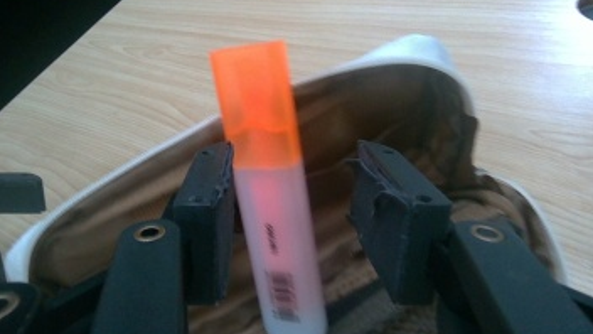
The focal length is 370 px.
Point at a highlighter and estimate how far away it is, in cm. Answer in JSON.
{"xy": [251, 75], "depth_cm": 10.2}
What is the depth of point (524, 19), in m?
0.283
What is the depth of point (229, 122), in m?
0.107
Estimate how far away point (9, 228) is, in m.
0.308
